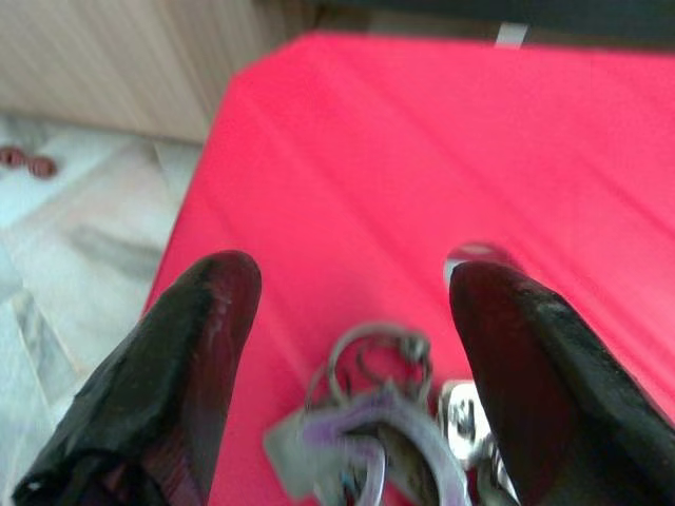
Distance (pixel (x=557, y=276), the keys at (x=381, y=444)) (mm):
82
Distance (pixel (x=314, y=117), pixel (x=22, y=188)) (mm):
848
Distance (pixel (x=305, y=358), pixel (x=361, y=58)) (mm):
144
